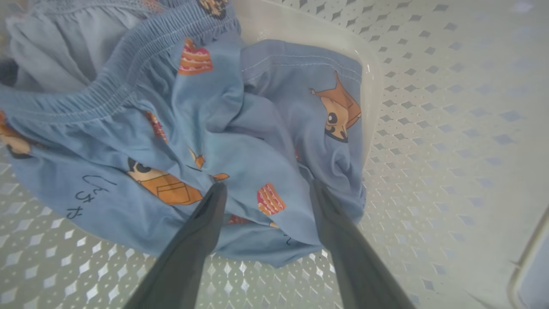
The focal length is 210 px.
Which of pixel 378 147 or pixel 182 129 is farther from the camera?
pixel 378 147

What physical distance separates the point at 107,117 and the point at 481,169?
0.655 feet

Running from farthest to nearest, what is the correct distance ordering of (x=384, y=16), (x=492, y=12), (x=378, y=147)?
(x=378, y=147) > (x=384, y=16) > (x=492, y=12)

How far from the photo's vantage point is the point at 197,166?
129 millimetres

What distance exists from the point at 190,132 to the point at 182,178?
0.044 m

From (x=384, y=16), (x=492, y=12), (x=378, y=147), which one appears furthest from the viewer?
(x=378, y=147)

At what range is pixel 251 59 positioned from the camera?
0.400ft

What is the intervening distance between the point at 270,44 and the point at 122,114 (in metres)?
0.096

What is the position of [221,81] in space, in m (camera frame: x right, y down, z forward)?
(-0.027, -0.037, 0.109)

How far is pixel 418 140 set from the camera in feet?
0.465

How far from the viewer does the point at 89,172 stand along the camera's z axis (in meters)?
0.118

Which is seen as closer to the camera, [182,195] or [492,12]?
[492,12]

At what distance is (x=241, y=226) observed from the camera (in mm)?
154

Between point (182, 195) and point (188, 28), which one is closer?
point (188, 28)

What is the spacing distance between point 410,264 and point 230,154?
0.142 m

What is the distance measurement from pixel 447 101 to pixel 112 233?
0.237 metres

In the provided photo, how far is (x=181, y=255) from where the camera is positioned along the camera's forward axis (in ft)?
0.214

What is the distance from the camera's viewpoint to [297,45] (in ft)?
0.478

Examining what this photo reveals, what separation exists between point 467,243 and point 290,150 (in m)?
0.115

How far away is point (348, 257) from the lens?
0.211 ft

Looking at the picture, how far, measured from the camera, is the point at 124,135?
0.366ft

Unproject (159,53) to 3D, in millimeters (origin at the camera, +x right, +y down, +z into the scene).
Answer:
(-60, -52, 107)

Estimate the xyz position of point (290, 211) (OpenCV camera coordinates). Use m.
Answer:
(0.010, 0.036, 0.127)
